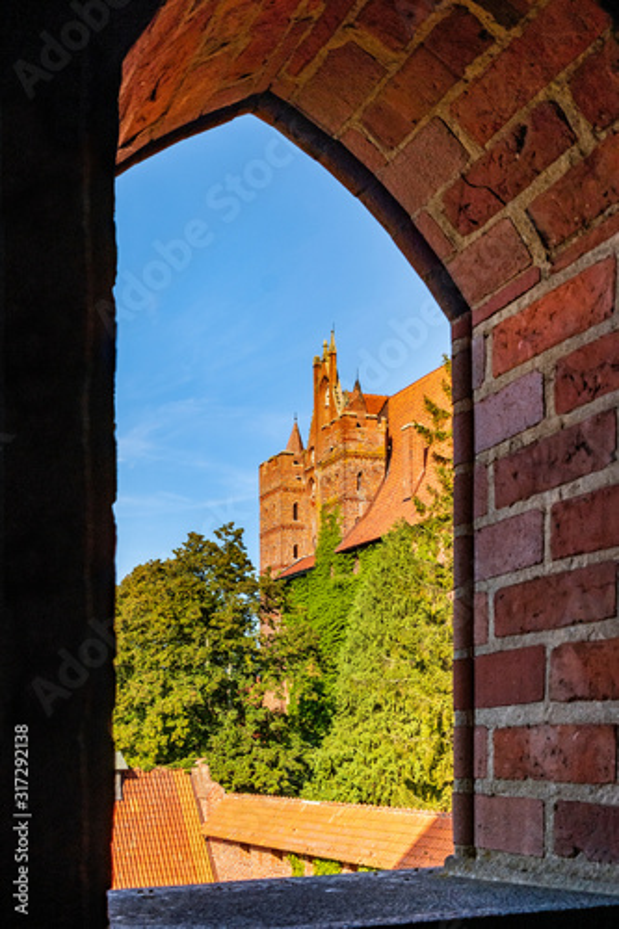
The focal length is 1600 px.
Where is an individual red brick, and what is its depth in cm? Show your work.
Position in the image: (508, 168)
Opposite edges: (450, 222), (564, 116)
Size in pixels = √((564 − 450)² + (222 − 116)²) = 156 px
Actual size ≈ 27.0 cm
Depth = focal length × actual size ÷ size in pixels = 1600 × 27.0 ÷ 156 = 276.9 cm
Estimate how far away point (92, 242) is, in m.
2.620
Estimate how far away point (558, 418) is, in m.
2.767
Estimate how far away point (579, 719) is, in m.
2.744
